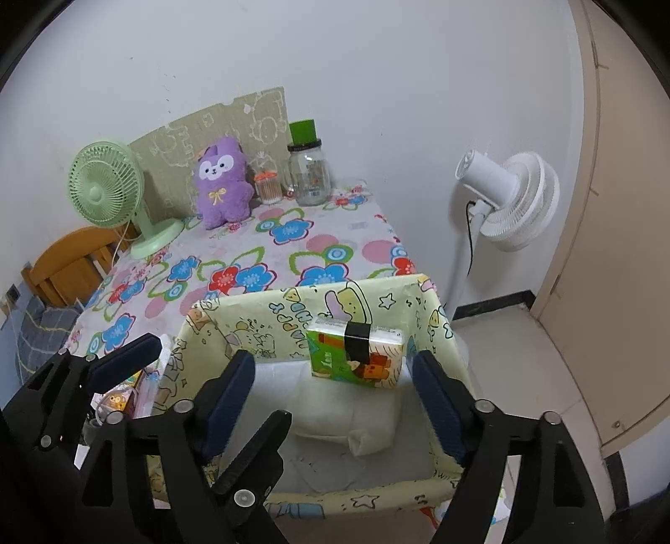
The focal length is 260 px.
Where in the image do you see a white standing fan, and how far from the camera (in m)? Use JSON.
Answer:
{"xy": [508, 195], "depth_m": 0.497}

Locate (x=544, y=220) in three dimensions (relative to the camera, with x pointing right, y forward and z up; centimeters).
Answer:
(47.1, 41.7, 14.7)

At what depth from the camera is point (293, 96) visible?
0.494 metres

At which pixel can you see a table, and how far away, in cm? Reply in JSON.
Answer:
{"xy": [360, 227], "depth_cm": 44.6}

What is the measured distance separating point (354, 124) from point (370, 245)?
0.374 metres

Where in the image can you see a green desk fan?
(106, 185)

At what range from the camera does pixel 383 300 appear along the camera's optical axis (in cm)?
19.6

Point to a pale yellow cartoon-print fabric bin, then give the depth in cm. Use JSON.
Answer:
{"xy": [267, 312], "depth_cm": 20.0}

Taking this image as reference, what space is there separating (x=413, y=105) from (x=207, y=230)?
605 millimetres

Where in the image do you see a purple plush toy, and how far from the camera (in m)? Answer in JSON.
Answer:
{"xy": [222, 183], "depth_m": 0.506}

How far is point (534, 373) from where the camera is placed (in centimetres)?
84.0

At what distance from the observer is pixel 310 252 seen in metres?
0.408

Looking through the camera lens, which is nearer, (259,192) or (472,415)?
(472,415)

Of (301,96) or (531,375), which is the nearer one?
(301,96)

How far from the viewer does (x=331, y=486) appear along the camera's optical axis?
158 mm

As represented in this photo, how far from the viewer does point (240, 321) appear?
206mm

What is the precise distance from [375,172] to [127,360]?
0.684 m

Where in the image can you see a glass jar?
(309, 175)

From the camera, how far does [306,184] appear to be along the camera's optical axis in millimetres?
508

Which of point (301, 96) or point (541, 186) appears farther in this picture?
point (301, 96)

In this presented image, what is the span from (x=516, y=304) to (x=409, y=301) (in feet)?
4.305

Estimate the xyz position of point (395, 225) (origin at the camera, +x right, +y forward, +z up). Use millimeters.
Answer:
(192, 759, 188)

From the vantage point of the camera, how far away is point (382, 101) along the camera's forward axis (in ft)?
1.691
